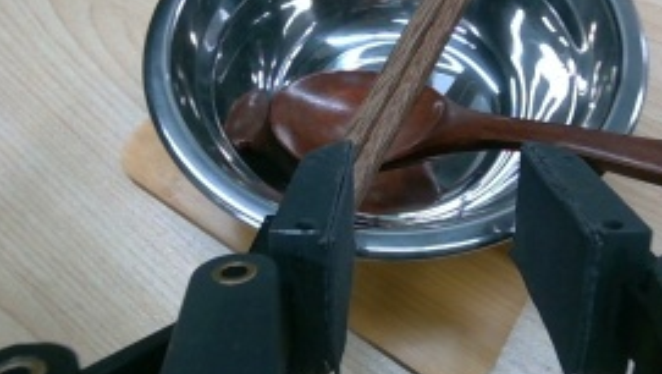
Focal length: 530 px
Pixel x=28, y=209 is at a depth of 18.9 cm.
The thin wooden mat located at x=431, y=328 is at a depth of 15.1 cm.
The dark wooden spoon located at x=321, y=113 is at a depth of 16.7 cm.
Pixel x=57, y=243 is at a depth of 18.2 cm.
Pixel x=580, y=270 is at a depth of 7.1 cm.
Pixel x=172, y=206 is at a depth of 18.1 cm.
